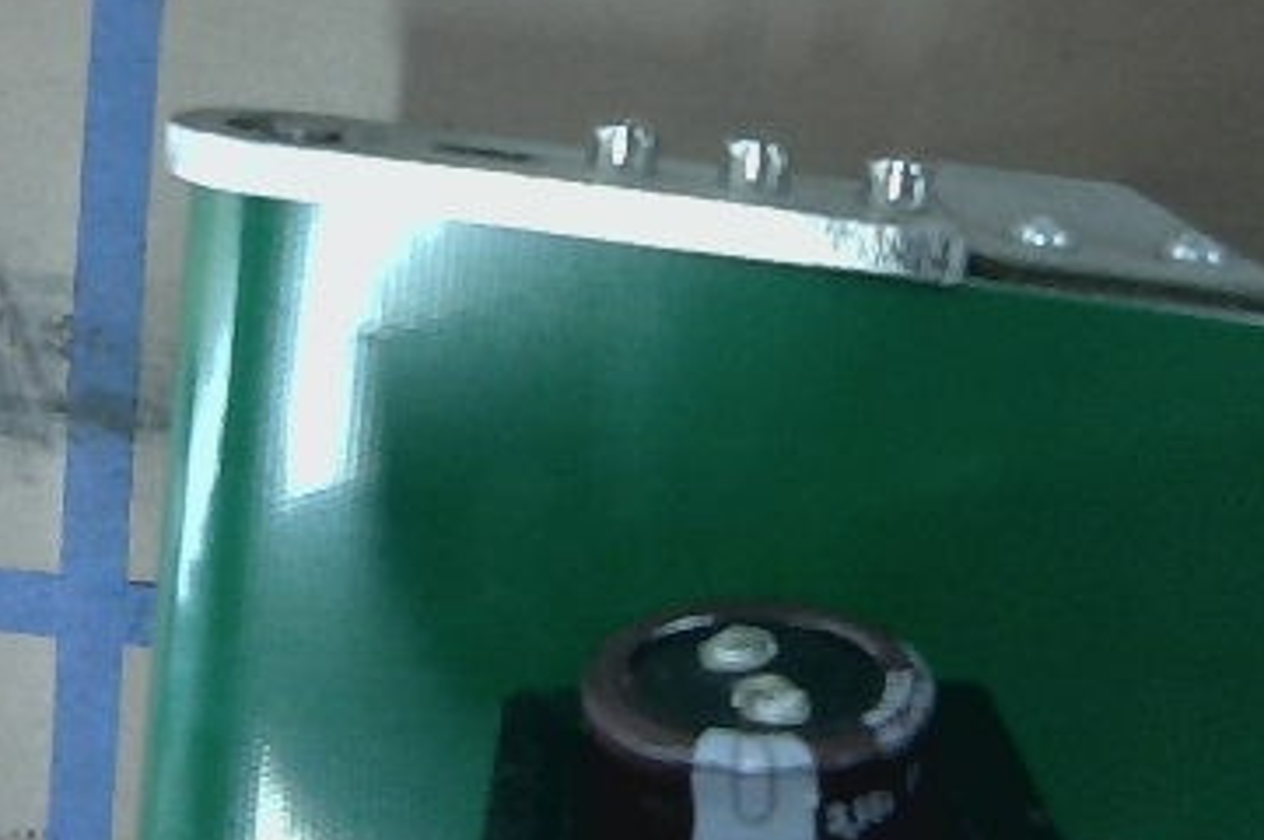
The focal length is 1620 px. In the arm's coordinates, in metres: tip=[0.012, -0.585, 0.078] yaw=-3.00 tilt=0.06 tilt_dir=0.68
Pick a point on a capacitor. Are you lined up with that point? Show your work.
Capacitor: at (751, 729)
Where the gripper would land: (740, 790)
Gap right in the picture ≈ 0.000 m
Gap up in the picture ≈ 0.019 m
Picture right, in the arm's axes = (cos(yaw), sin(yaw)) = (cos(-3.00), sin(-3.00)) = (-0.990, -0.141)
Picture up, in the arm's axes = (-sin(yaw), cos(yaw)) = (0.141, -0.990)
Move = gap right × picture right + gap up × picture up = 0.000 × (-0.990, -0.141) + 0.019 × (0.141, -0.990) = (0.003, -0.019) m
Goal = tip + move = (0.012, -0.585) + (0.003, -0.019) = (0.015, -0.604) m
Length of the move = √(0.003² + (-0.019)²) = 0.019 m
Lined up (within 0.02 m)? 0.019 < 0.02, so yes
